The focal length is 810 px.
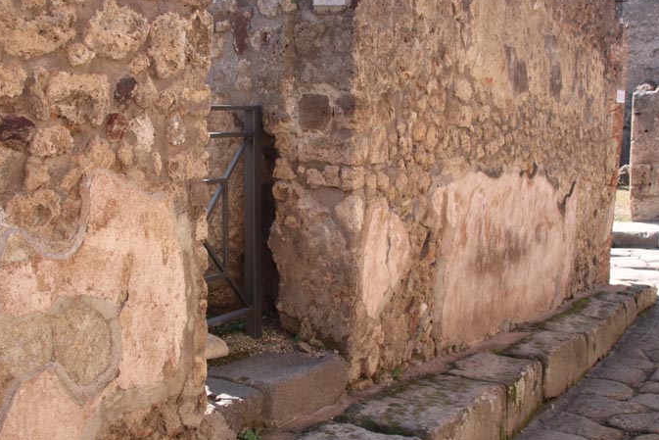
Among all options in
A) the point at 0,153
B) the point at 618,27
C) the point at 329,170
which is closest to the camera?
the point at 0,153

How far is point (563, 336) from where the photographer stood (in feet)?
15.2

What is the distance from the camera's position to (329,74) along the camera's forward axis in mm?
3201

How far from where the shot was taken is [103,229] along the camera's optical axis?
1995 millimetres

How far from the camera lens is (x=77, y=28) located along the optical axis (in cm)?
191

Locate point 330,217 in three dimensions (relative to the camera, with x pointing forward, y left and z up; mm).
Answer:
(3235, -3, 12)

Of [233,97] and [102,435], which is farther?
[233,97]

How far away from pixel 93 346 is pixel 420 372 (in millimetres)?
1954

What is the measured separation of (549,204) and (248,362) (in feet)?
9.87

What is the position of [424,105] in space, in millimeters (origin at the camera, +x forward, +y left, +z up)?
(3618, -420, 510)

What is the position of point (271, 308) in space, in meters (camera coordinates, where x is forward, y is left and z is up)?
(3.59, 0.26, -0.39)

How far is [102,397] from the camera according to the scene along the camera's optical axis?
206 cm

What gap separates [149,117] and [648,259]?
9176 millimetres

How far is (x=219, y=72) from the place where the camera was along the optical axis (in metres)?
3.61

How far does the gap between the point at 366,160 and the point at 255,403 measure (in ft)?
3.51

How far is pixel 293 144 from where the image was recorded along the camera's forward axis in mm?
3317

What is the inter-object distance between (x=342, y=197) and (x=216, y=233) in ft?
2.15

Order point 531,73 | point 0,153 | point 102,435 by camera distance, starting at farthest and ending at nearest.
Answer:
point 531,73
point 102,435
point 0,153

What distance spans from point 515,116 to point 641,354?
1966 mm

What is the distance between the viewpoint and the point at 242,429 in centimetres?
267

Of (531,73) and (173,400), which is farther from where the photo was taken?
(531,73)

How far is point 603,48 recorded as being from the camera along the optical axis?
21.0 ft

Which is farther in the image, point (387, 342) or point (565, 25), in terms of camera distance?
point (565, 25)
